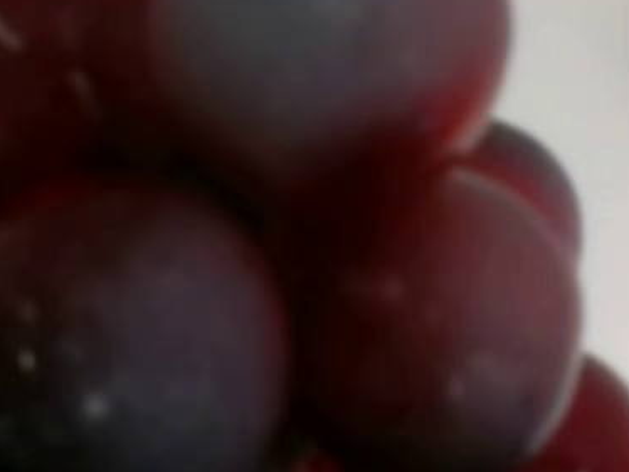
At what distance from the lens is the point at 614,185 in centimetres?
36.7

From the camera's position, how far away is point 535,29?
37.0 cm

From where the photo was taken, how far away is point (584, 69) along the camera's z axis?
1.211ft

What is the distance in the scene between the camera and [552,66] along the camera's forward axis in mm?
369

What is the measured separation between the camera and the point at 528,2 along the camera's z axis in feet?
1.216

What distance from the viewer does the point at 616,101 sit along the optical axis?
36.8 centimetres
